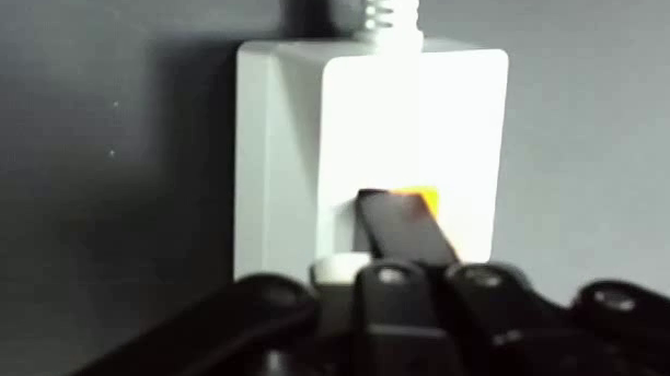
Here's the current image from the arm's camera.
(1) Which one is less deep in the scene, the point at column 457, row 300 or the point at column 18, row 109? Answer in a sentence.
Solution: In the depth comparison of the point at column 457, row 300 and the point at column 18, row 109, the closer one is the point at column 457, row 300.
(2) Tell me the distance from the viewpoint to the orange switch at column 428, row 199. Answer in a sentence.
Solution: From the viewpoint of this photo, the orange switch at column 428, row 199 is 17.4 cm away.
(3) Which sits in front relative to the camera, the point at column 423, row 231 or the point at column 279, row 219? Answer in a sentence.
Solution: Comparing the point at column 423, row 231 with the point at column 279, row 219, the nearer to the camera is the point at column 423, row 231.
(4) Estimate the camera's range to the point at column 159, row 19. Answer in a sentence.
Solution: The scene depth at the point at column 159, row 19 is 17.3 cm.
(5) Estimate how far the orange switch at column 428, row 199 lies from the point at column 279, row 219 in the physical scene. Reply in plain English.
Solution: Straight-line distance, the point at column 279, row 219 to the orange switch at column 428, row 199: 3.2 cm.
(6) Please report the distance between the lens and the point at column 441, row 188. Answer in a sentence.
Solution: The point at column 441, row 188 appears at a camera distance of 17.7 cm.
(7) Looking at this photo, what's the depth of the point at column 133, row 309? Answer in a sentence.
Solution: The scene depth at the point at column 133, row 309 is 18.8 cm.
